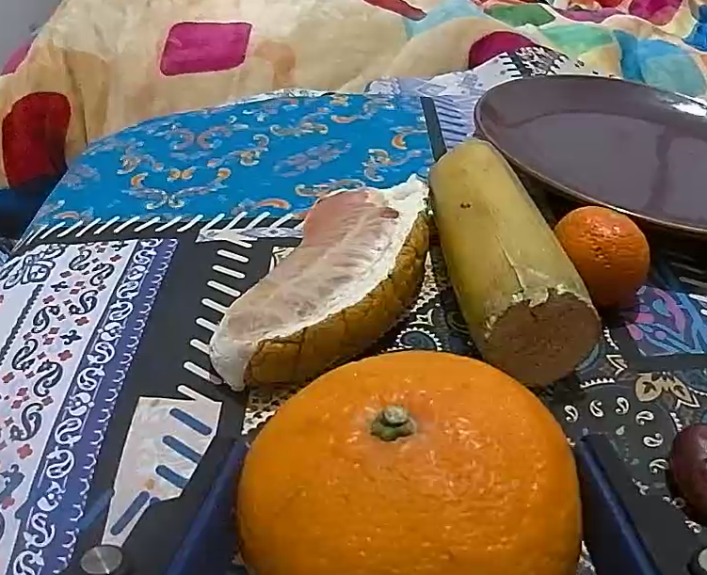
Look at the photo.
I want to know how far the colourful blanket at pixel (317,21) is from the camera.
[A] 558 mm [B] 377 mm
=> A
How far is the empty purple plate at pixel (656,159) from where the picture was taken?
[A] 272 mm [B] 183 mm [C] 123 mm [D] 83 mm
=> A
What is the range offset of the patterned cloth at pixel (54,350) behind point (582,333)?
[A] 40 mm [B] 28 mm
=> B
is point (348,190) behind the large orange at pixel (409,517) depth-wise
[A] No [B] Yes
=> B
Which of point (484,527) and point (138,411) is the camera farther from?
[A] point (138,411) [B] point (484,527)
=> A
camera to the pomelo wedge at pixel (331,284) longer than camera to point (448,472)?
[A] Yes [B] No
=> A
